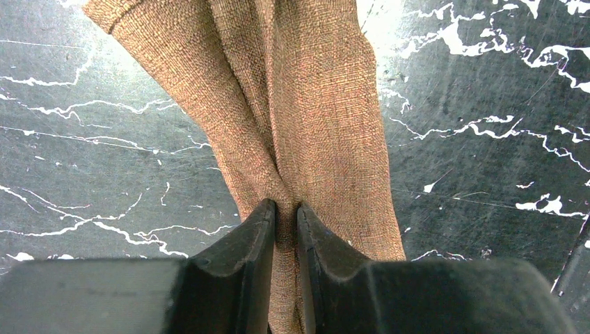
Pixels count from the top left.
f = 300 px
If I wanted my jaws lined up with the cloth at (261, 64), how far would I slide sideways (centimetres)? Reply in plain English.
With respect to the gripper tips, the lateral displacement of the cloth is 0.9 cm left.

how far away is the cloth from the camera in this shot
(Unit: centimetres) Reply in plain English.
The depth of the cloth is 11.8 cm.

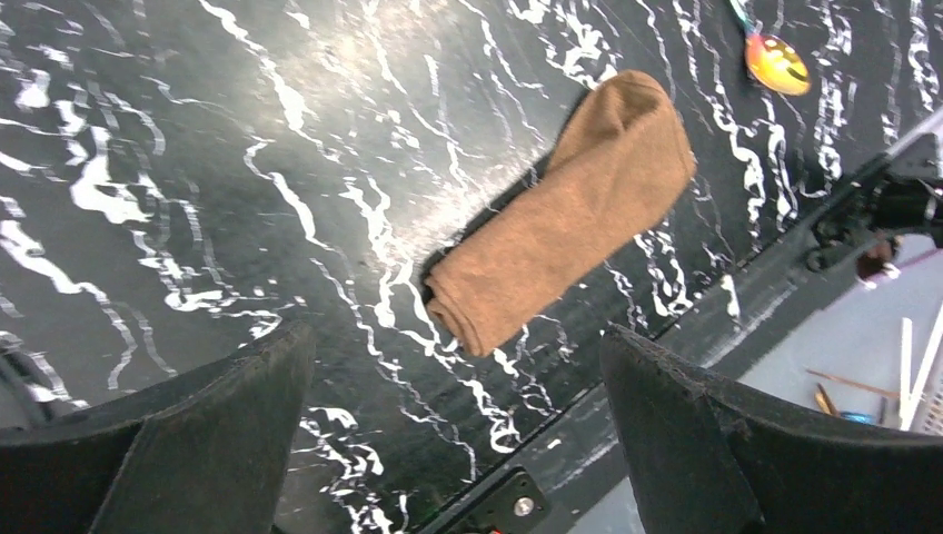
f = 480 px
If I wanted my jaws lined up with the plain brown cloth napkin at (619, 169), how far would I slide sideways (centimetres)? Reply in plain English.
With respect to the gripper tips, the lateral displacement of the plain brown cloth napkin is 12.6 cm right.

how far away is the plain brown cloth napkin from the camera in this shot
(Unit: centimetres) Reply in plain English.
The depth of the plain brown cloth napkin is 37.8 cm.

